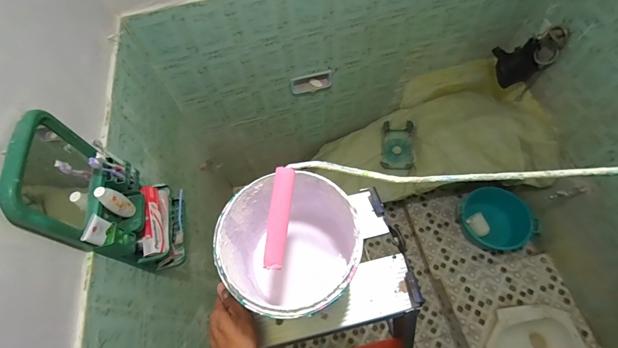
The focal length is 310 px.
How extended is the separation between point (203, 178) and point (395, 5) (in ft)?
4.465

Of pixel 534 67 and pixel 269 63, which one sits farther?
pixel 534 67

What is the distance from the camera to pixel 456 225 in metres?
2.289

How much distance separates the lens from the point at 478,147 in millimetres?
2020

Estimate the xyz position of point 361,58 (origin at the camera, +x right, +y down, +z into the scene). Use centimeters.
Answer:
(30.2, -65.6, 179.6)

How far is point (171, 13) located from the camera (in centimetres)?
125.9

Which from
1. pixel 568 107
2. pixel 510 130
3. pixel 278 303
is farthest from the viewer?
pixel 510 130

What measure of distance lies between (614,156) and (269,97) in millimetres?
1778

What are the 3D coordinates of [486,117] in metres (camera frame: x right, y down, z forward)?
(1.129, -0.358, 2.002)

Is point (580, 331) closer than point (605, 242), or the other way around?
point (605, 242)

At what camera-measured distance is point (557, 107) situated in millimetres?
1745

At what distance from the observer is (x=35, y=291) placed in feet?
2.068

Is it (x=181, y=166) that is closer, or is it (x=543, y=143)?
(x=181, y=166)

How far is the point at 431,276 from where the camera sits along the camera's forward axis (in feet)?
7.280

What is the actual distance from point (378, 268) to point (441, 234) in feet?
6.583

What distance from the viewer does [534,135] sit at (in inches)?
73.82

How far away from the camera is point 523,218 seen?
211.0 cm

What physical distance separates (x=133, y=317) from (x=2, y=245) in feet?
1.400

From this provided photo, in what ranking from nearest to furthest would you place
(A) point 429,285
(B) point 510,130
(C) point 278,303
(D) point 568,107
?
(C) point 278,303 < (D) point 568,107 < (B) point 510,130 < (A) point 429,285

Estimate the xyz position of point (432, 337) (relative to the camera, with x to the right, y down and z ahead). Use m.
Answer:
(0.802, 1.067, 2.050)

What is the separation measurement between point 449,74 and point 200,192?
178.9 cm

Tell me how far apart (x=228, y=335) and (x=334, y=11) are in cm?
142.3

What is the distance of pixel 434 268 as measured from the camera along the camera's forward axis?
84.47 inches
